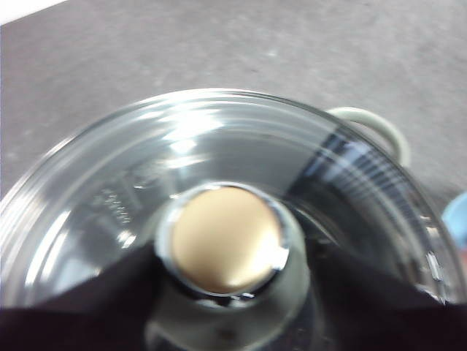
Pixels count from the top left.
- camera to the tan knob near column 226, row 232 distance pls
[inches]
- 4.8 inches
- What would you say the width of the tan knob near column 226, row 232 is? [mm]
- 39 millimetres
